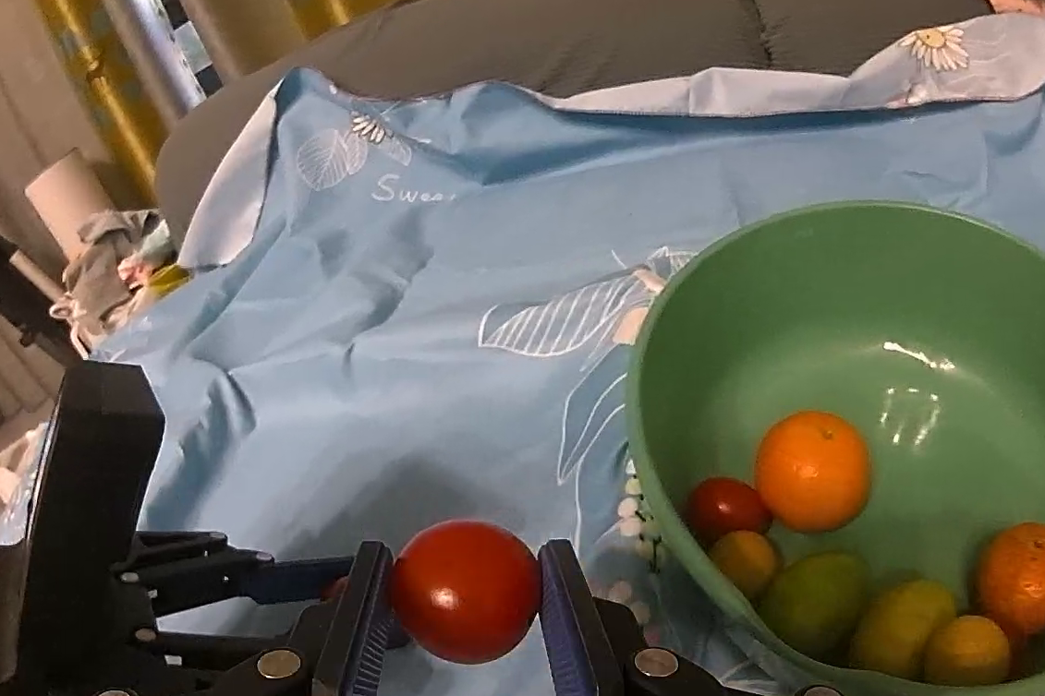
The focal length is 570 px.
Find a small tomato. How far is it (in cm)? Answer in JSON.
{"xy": [727, 506], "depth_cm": 19.0}
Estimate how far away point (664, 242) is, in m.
0.351
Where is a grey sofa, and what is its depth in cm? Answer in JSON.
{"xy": [560, 18], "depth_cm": 45.4}
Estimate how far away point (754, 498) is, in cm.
19.0
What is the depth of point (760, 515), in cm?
18.7
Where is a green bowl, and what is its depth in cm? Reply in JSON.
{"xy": [929, 258], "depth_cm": 18.0}
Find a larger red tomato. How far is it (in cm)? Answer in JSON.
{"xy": [465, 591], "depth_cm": 10.6}
